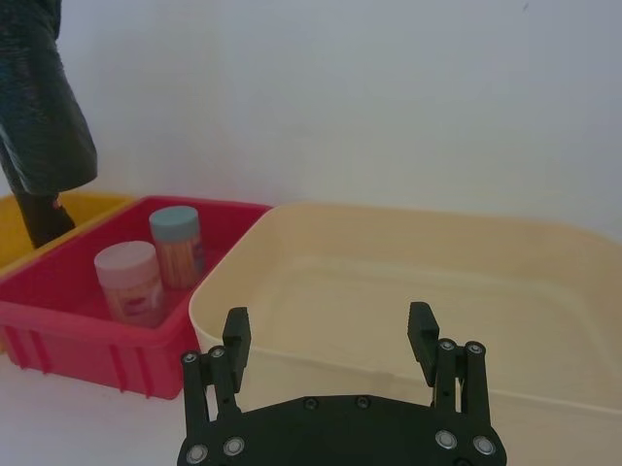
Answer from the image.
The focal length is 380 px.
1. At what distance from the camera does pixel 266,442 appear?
9.9 centimetres
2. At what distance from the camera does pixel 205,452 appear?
9.7 centimetres
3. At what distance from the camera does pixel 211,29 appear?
40.8 centimetres
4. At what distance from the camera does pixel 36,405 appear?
28.7 centimetres
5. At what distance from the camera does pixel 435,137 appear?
39.9 centimetres
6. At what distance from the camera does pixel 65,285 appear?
36.6 centimetres
